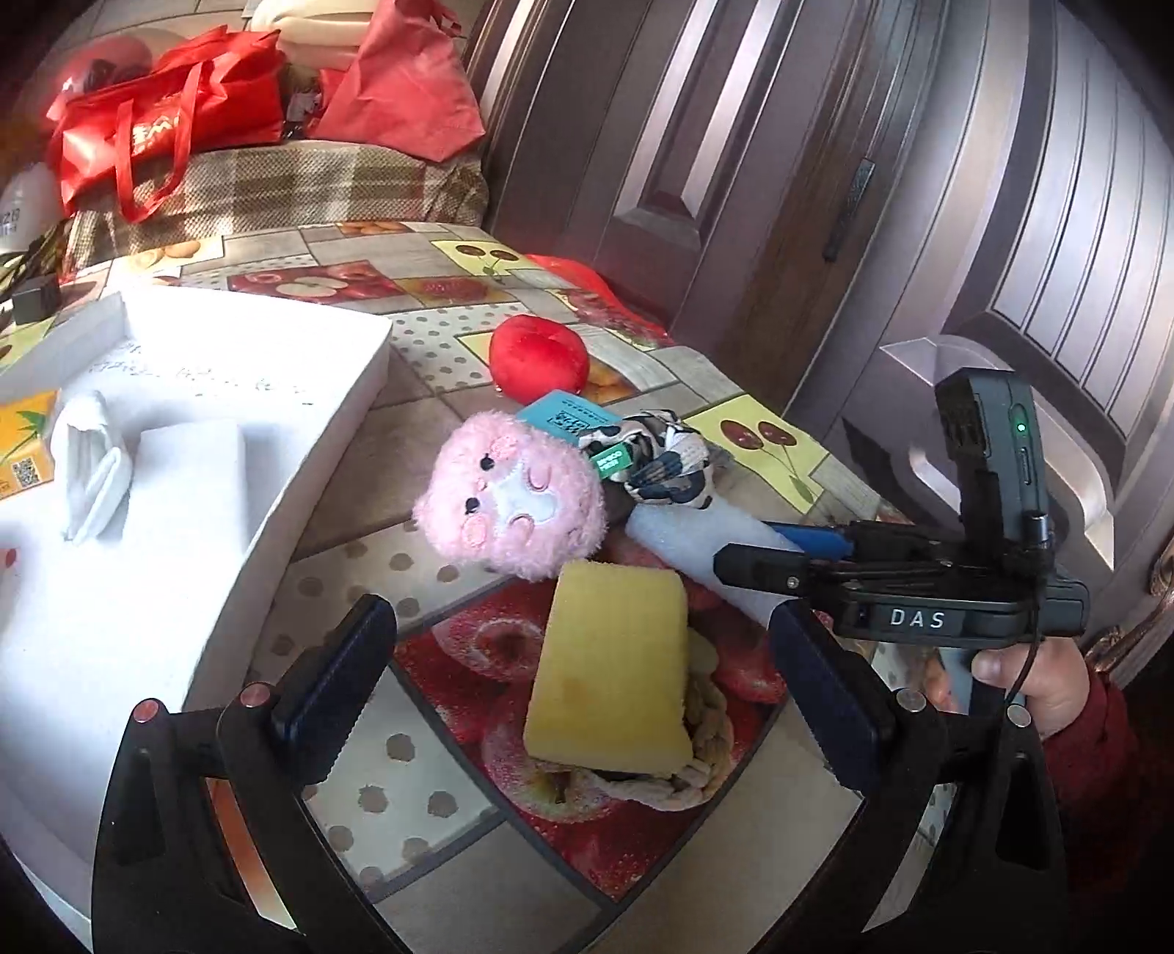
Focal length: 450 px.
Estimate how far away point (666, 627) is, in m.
0.128
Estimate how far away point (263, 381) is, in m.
0.219
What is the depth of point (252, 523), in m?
0.152
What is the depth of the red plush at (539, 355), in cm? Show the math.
True size ≈ 6.3 cm
Edges: (488, 366), (585, 346)
Apparent size = sqrt((585 - 488)^2 + (366 - 346)^2) = 99 px
Distance = focal length * true size / apparent size = 450 * 6.3 / 99 = 28.6 cm
